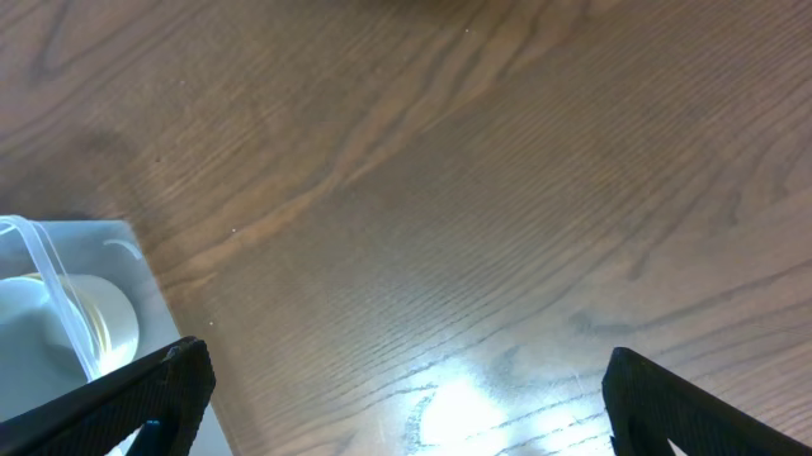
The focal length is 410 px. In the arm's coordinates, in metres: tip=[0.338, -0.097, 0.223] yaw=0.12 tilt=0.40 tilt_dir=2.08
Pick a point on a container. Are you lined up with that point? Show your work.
Container: at (108, 279)
Spot straight below the gripper: (450, 252)
Offset right in the image ≈ -0.285 m
Offset up in the image ≈ -0.027 m
Image right, in the arm's axes = (cos(yaw), sin(yaw)) = (cos(0.12), sin(0.12)) = (0.993, 0.120)
Image up, in the arm's axes = (-sin(yaw), cos(yaw)) = (-0.120, 0.993)
Move = offset right × image right + offset up × image up = -0.285 × (0.993, 0.120) + (-0.027) × (-0.120, 0.993) = (-0.280, -0.061) m
New position = tip + move = (0.338, -0.097) + (-0.280, -0.061) = (0.058, -0.158) m
Length of the move = √((-0.280)² + (-0.061)²) = 0.287 m
Lined up (within 0.02 m)? 0.287 ≥ 0.02, so no
